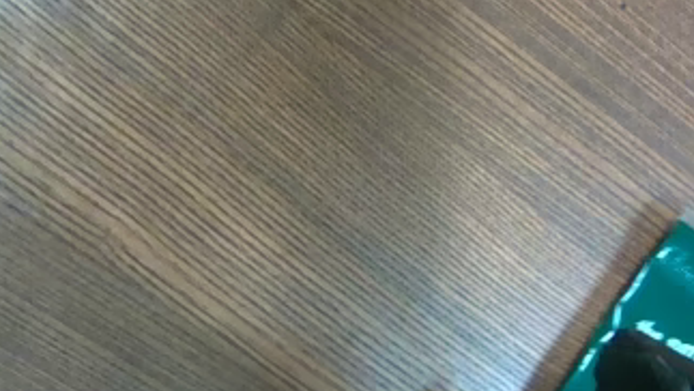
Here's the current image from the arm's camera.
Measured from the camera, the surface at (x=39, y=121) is 0.20 m away.
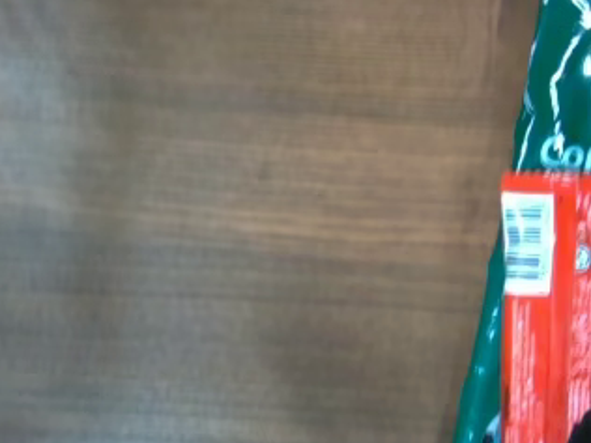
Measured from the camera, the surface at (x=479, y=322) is 0.22 m away.
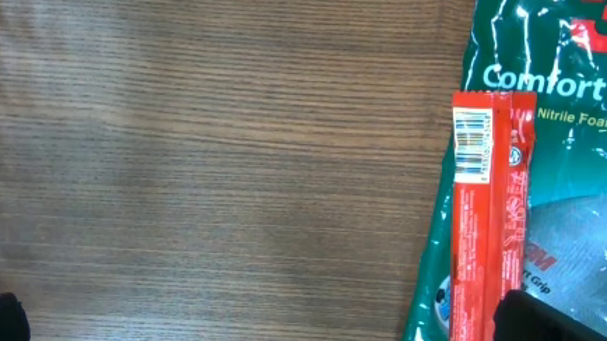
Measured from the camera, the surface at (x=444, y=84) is 0.22 m away.
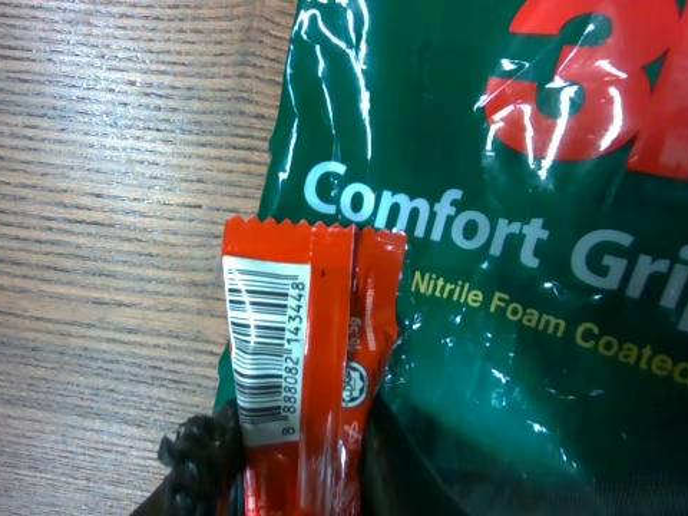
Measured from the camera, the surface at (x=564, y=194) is 0.08 m away.
